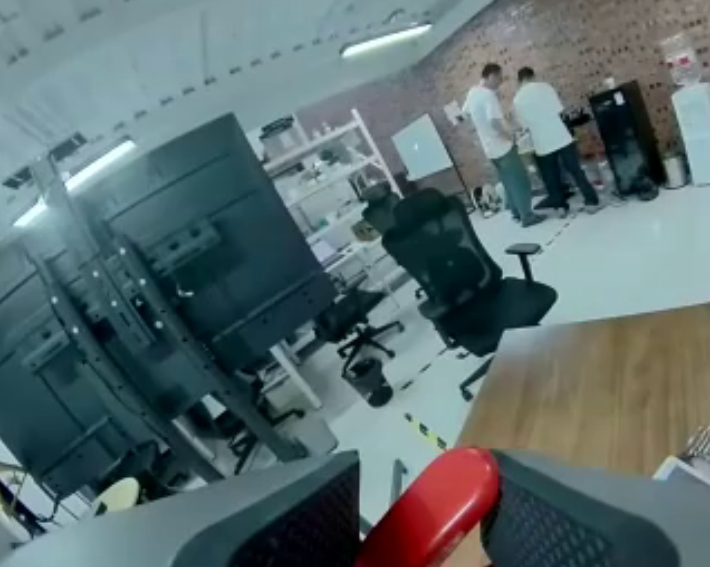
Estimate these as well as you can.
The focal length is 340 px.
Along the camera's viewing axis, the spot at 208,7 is 199 cm out.
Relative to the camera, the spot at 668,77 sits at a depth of 190 cm.
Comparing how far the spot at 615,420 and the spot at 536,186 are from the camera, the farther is the spot at 536,186.
